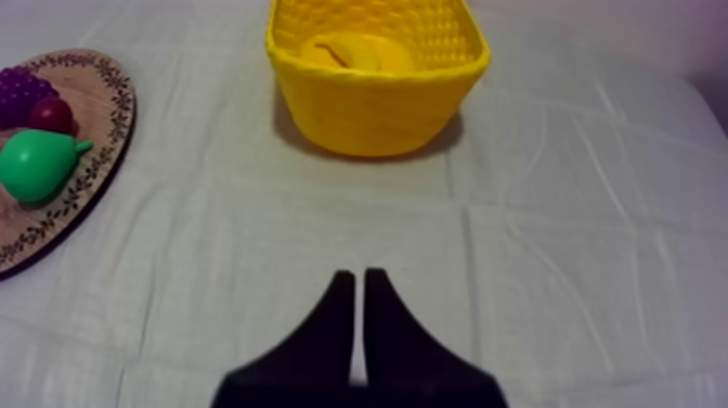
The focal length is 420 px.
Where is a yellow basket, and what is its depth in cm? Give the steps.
Pixel: (375, 102)
Edge pixels: (276, 78), (478, 78)
Apparent span = 478 − 276 = 202 px
Physical span ≈ 15.2 cm
Distance from the camera = focal length × physical span / apparent span = 420 × 15.2 / 202 = 31.6 cm
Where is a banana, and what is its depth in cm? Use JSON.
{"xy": [358, 51], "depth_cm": 44.6}
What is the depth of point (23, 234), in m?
0.260
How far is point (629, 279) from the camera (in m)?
0.339
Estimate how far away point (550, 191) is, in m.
0.383
